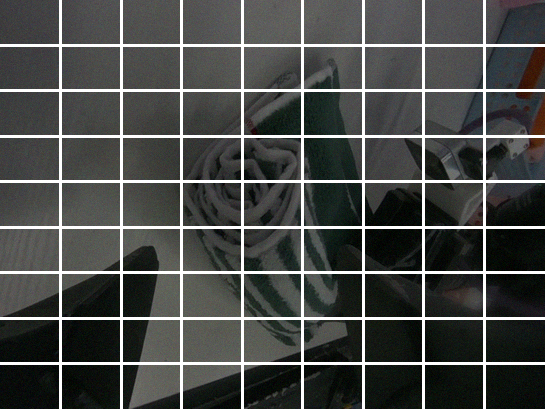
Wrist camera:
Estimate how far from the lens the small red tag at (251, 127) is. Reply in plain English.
The z-distance from the camera to the small red tag at (251, 127) is 20.9 centimeters.
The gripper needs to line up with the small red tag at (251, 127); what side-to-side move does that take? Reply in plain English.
The lateral offset of the small red tag at (251, 127) from the gripper fingertips is 0.3 centimeters to the right.
